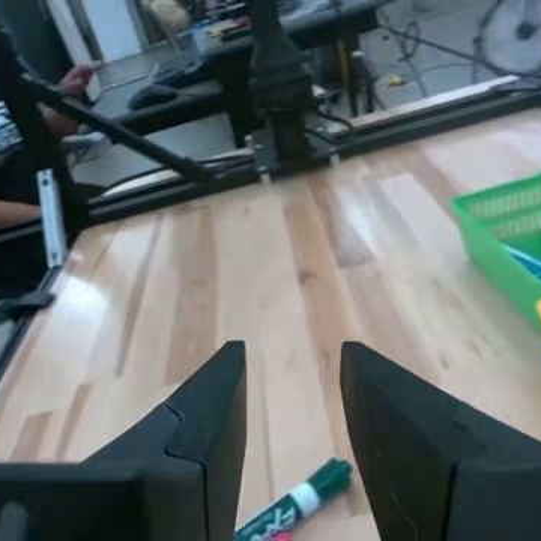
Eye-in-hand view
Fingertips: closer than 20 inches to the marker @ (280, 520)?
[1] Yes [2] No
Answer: [1]
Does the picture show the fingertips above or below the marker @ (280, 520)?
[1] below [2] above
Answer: [2]
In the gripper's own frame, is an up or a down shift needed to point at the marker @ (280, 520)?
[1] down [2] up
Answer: [1]
